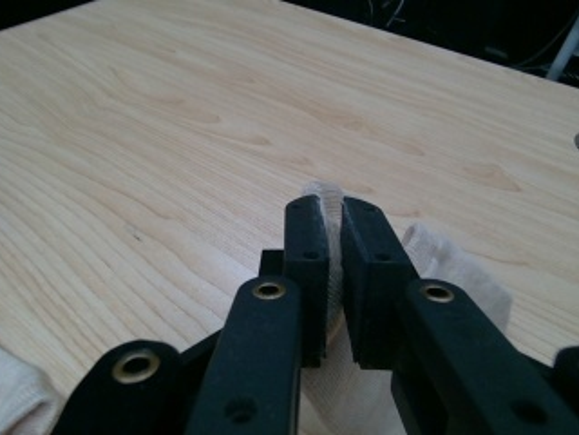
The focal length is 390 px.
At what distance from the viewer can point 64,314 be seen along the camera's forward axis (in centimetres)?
19.4

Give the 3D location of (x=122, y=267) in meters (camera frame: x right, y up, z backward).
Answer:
(-0.090, -0.027, -0.213)

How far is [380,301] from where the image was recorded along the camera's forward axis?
0.077m

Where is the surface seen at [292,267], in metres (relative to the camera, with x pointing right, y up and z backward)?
(0.001, -0.010, -0.078)

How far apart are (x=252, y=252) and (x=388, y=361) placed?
0.146 metres

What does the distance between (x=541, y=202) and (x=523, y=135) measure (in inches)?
2.99

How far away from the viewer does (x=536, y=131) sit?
0.305m

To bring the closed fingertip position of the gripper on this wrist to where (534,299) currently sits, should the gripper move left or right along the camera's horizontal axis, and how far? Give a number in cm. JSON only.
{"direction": "right", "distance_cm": 11.7}

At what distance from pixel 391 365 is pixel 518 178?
23.9 cm

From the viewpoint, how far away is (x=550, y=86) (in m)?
0.353

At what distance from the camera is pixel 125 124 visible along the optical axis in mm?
304

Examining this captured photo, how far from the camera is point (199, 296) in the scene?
7.91 inches

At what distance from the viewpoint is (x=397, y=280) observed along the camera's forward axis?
3.00 inches

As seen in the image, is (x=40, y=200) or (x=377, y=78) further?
(x=377, y=78)

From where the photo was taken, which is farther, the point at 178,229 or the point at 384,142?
the point at 384,142

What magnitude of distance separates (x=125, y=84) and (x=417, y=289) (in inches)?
13.56

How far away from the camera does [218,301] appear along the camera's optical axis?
0.199 metres

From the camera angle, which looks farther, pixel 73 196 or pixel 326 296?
pixel 73 196

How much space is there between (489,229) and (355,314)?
186mm

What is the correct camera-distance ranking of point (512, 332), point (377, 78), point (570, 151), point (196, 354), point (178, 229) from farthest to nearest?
point (377, 78) > point (570, 151) > point (178, 229) > point (512, 332) > point (196, 354)

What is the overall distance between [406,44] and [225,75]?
19.3 centimetres

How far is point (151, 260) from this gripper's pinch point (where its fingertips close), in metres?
0.136

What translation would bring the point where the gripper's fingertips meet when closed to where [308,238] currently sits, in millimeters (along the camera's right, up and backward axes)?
(-7, 2, 25)

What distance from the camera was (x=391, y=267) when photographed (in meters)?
0.076

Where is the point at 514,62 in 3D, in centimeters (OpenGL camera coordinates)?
(99.1, 68.0, -169.6)

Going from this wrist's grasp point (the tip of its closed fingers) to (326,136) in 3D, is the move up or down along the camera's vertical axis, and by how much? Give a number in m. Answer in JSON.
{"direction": "up", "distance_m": 0.067}

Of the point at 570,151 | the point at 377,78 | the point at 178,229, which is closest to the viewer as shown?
the point at 178,229
